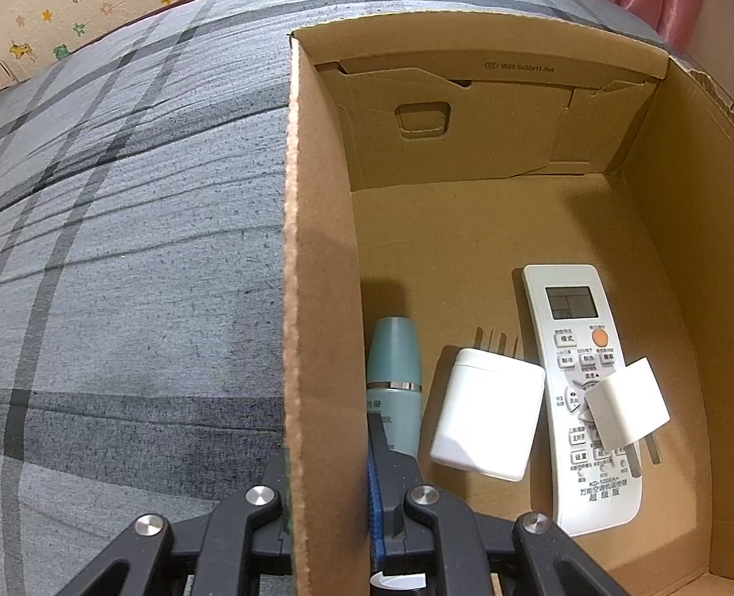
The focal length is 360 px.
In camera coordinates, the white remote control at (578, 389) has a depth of 14 centimetres.
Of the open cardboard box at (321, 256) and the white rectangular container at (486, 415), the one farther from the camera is the white rectangular container.
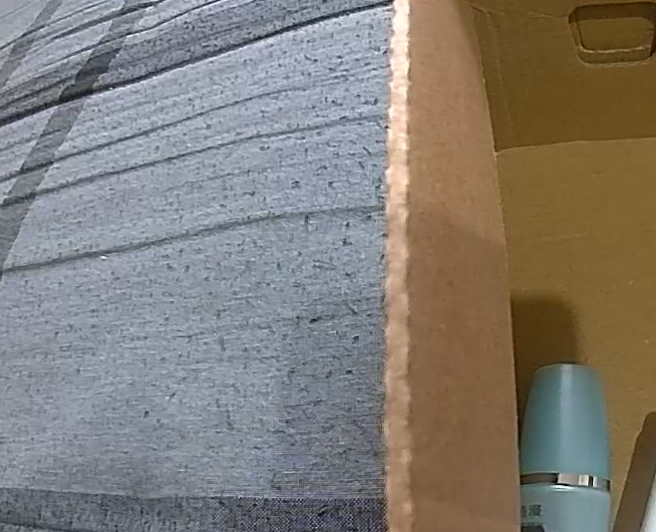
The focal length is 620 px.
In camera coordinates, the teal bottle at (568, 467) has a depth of 14 centimetres.
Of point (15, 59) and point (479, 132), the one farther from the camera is point (15, 59).
